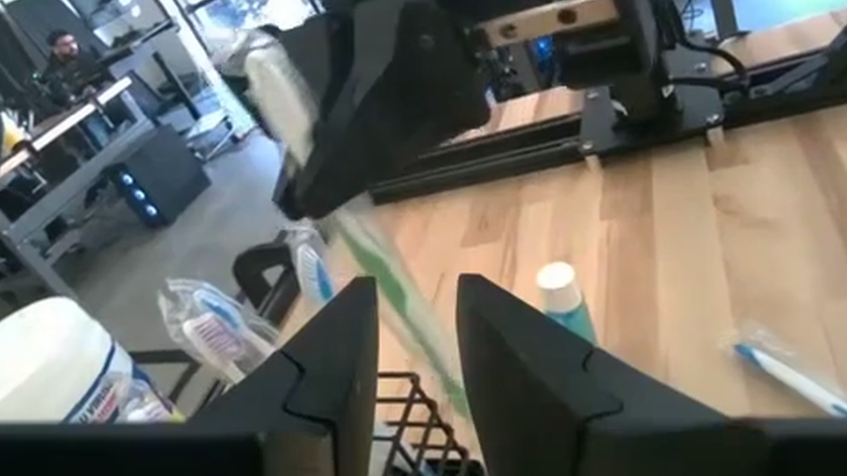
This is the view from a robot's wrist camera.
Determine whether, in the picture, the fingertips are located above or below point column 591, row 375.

Above

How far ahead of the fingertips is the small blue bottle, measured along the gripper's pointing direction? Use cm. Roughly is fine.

20 centimeters

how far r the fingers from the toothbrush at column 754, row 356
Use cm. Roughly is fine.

31 centimeters

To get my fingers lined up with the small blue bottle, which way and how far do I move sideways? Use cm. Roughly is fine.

Right by 10 centimeters

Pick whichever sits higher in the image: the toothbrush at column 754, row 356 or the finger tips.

The finger tips

